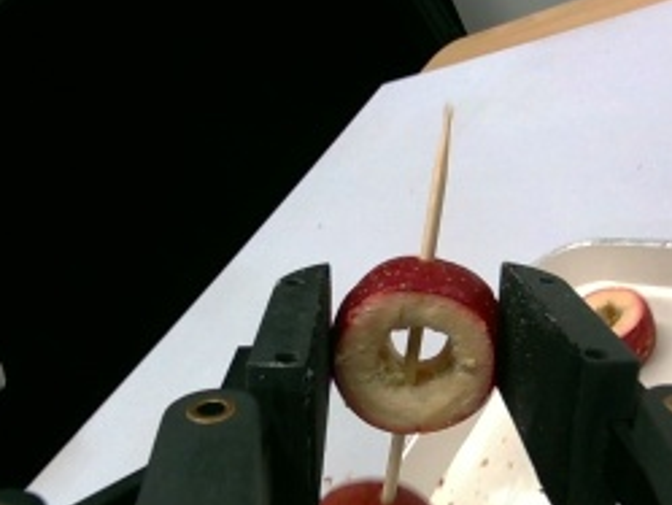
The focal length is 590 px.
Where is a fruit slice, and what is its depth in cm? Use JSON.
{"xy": [427, 295], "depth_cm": 8.3}
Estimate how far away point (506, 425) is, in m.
0.220
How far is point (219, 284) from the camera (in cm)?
51.0
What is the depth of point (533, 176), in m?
0.328
